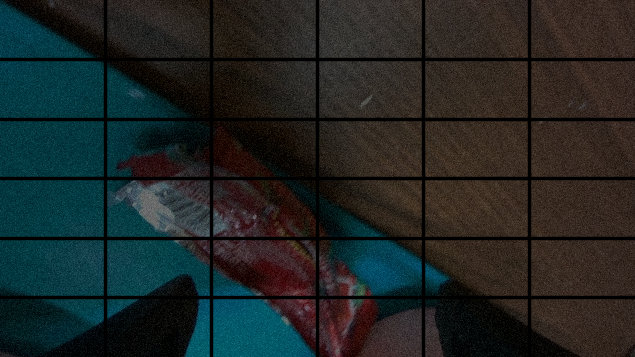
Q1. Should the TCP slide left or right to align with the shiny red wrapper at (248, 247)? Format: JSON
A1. {"estimate": "left"}

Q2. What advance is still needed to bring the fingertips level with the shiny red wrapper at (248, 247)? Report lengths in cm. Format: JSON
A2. {"estimate_cm": 2}

